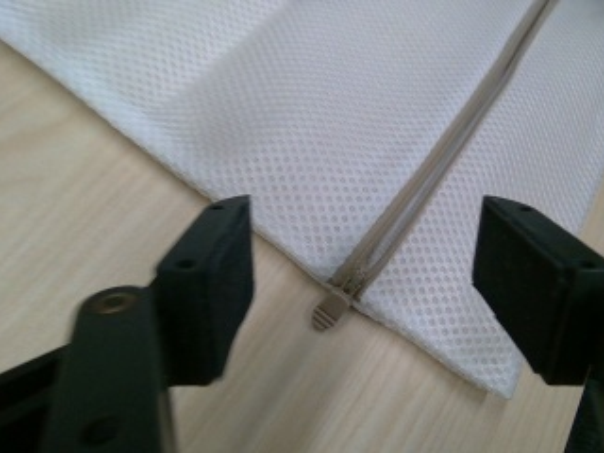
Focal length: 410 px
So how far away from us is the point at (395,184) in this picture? 192 mm
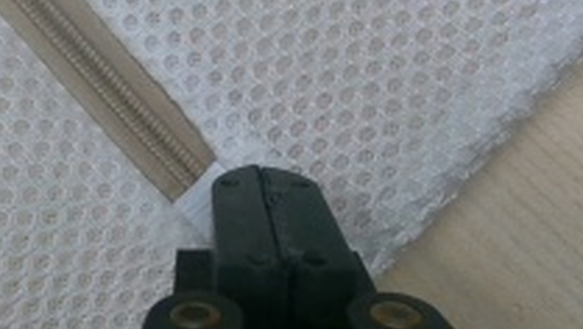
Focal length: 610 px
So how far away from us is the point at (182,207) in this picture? 113 mm
